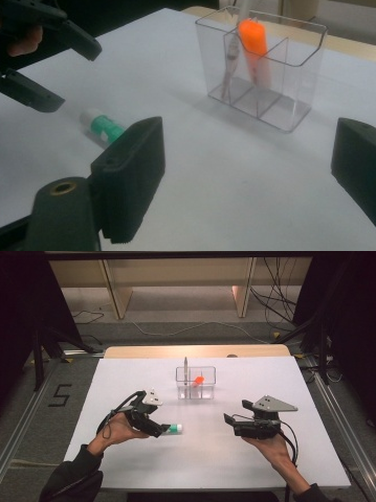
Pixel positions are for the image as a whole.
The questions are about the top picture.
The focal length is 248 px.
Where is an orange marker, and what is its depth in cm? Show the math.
Pixel: (253, 43)
Edges: (250, 21), (259, 85)
Apparent size = sqrt((259 - 250)**2 + (85 - 21)**2) = 65 px
True size ~ 6.5 cm
Depth = focal length * true size / apparent size = 248 * 6.5 / 65 = 24.8 cm
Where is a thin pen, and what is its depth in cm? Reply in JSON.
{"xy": [232, 58], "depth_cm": 26.1}
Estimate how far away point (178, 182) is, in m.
0.238
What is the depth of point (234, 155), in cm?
25.8
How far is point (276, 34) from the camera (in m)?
0.280
